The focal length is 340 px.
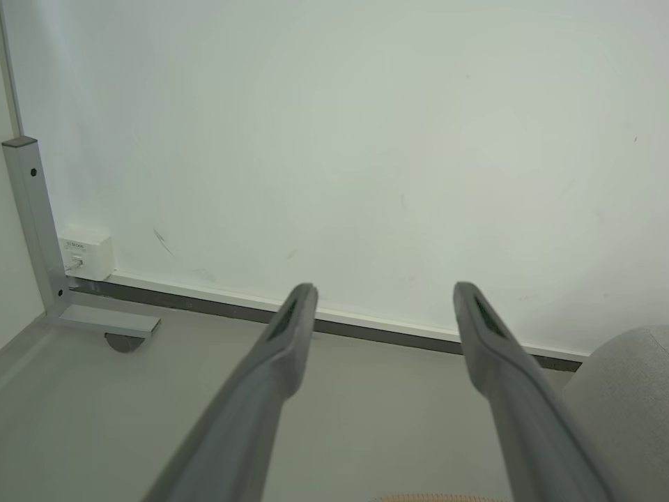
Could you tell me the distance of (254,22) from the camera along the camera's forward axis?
0.550m

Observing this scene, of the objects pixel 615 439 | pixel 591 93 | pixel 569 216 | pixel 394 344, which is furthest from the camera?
pixel 394 344

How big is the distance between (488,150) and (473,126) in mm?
55

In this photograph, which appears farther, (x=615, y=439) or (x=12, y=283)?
(x=12, y=283)

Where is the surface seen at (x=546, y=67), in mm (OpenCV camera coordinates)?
(357, -312, 535)

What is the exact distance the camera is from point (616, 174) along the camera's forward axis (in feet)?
1.972

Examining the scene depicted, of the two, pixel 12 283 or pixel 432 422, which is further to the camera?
pixel 432 422

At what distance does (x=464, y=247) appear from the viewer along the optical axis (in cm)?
69.9

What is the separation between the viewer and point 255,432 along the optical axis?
0.068m

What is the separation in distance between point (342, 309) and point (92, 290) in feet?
1.749

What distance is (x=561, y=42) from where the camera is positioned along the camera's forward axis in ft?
1.697

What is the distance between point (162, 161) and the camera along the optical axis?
0.661 meters

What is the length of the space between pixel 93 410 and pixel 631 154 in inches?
41.77

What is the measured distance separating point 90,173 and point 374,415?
70.7 cm

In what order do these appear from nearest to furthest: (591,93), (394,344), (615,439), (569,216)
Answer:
(615,439) → (591,93) → (569,216) → (394,344)

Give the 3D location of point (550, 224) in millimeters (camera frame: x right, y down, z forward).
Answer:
(451, -56, 660)

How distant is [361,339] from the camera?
32.53 inches

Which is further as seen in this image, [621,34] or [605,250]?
[605,250]

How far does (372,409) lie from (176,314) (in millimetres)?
481

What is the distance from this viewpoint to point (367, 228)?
693mm

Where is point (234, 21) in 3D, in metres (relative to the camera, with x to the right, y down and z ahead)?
(-0.153, -0.356, 0.551)

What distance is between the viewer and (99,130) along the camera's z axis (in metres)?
0.643

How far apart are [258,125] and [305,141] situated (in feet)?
0.278
